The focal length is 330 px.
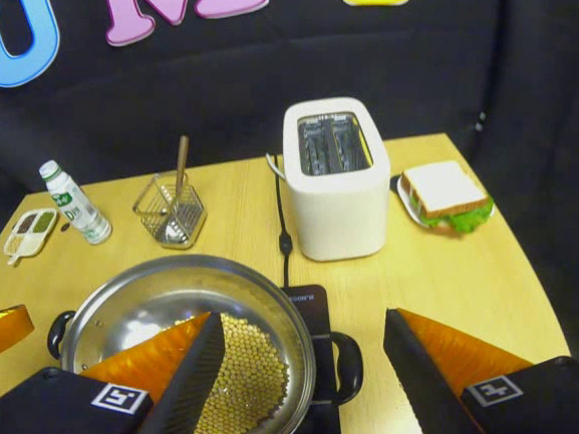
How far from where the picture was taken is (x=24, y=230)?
1.996 feet

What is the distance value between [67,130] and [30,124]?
12.2cm

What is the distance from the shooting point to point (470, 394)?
6.8 cm

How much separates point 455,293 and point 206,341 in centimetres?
35.3

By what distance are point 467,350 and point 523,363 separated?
2.4 cm

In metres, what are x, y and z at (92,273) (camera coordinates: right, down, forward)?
(-0.367, 0.131, 0.521)

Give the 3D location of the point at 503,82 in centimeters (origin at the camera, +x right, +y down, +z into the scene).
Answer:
(56.9, -38.5, 64.8)

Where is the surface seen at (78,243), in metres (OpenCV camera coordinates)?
(-0.450, 0.077, 0.587)

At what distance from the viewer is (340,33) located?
582 mm

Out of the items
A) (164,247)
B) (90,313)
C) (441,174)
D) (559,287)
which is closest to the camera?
(90,313)

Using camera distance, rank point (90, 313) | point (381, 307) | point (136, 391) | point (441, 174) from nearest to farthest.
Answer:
point (136, 391), point (90, 313), point (381, 307), point (441, 174)

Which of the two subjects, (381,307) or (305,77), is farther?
(305,77)

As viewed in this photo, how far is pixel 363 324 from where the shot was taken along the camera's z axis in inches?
14.71

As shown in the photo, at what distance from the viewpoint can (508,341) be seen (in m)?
0.301

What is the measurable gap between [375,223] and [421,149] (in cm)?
30.4

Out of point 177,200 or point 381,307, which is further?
point 177,200

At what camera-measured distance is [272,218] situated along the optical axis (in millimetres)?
546

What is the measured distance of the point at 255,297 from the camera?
0.316 m

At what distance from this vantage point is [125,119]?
69.0 cm

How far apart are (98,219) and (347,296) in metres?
0.485

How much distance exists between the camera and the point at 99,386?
0.239ft

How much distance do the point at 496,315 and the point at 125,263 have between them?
588mm
